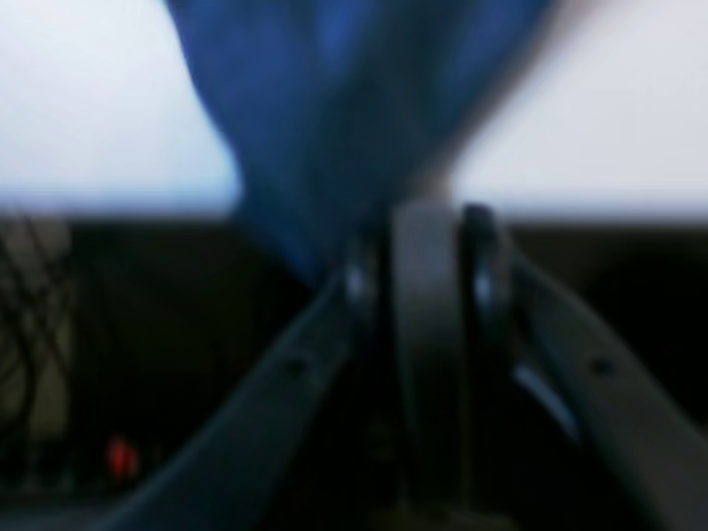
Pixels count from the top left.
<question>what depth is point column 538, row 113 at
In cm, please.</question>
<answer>Approx. 18.4 cm</answer>
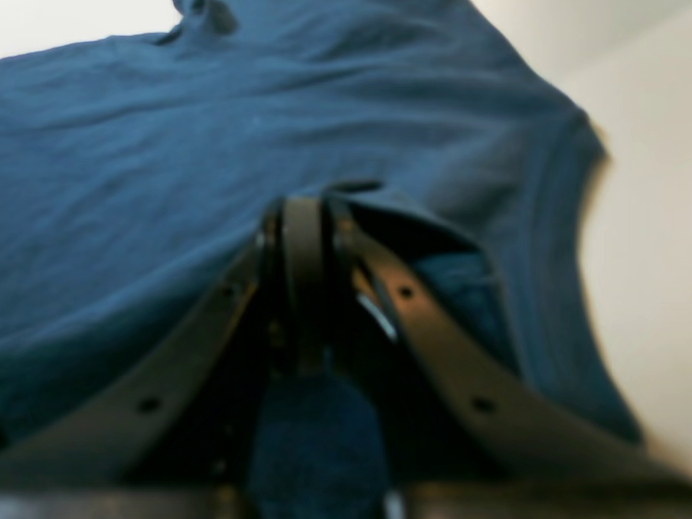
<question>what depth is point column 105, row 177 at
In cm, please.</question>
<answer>Approx. 26.8 cm</answer>
